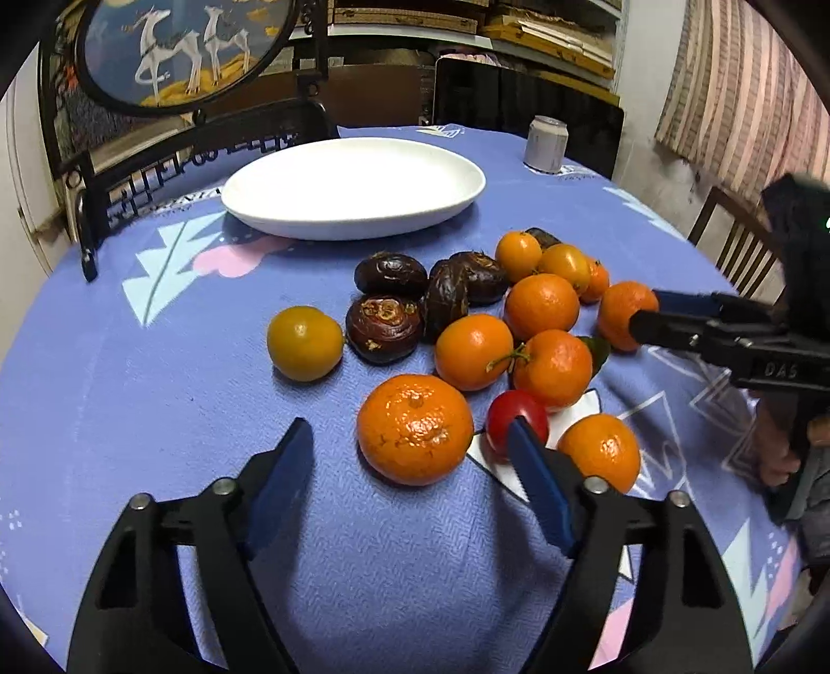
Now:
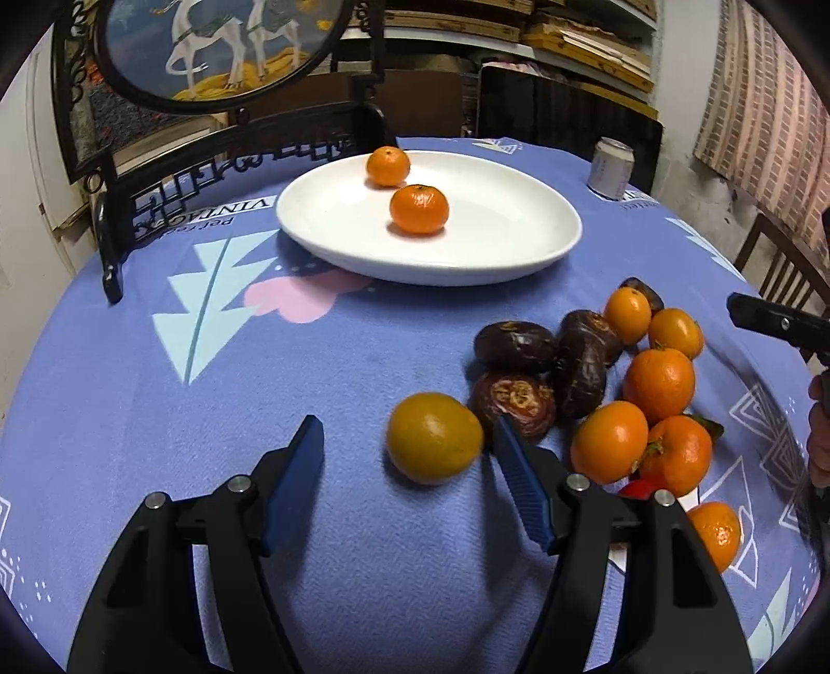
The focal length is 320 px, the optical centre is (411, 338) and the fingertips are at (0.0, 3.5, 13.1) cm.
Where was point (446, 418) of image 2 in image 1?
[308, 321]
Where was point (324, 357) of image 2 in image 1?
[247, 299]
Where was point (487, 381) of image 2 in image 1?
[360, 301]
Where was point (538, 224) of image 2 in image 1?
[441, 184]
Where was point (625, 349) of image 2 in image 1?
[511, 284]
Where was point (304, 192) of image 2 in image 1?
[247, 178]
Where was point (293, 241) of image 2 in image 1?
[234, 217]
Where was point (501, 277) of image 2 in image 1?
[398, 228]
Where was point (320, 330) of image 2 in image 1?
[248, 280]
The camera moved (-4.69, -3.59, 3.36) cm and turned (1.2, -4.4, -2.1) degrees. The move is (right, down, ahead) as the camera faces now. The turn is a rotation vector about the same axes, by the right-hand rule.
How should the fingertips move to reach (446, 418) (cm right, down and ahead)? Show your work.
In image 1: (308, 321)
Lens distortion: small
Corrected for the turn = (308, 321) rotated by (-1.2, 4.4, 2.1) degrees = (335, 325)
Shift in x = 335 - 446 = -111 px
Pixels from centre = 335 - 411 = -76 px
Depth = (focal length * move right - pixels from centre * move ahead) / shift = (320 * (-4.69) - (-76) * 3.36) / (-111) = (-1500.8 - (-255.36)) / (-111) = -1245.44 / (-111) = 11.2 cm
Right of the camera = (x - centre x) * depth / focal length = (446 - 411) * 11.2 / 320 = 1.2 cm
Down from the camera = (y - centre y) * depth / focal length = (418 - 338) * 11.2 / 320 = 2.8 cm
From the fingertips = (right, down, depth) - fingertips = (1.2, 2.8, 11.2) - (0.0, 3.5, 13.1) = (1.2, -0.7, -1.9) cm
Between the fingers? maybe
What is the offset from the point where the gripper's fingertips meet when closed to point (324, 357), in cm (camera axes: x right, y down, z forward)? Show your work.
In image 1: (247, 299)
Lens distortion: too large to triangulate
Estimated depth: about 16.5 cm
Right of the camera = (x - centre x) * depth / focal length = (324 - 411) * 16.5 / 320 = -4.5 cm
Down from the camera = (y - centre y) * depth / focal length = (357 - 338) * 16.5 / 320 = 1.0 cm
From the fingertips = (right, down, depth) - fingertips = (-4.5, 1.0, 16.5) - (0.0, 3.5, 13.1) = (-4.5, -2.5, 3.4) cm
Between the fingers? no
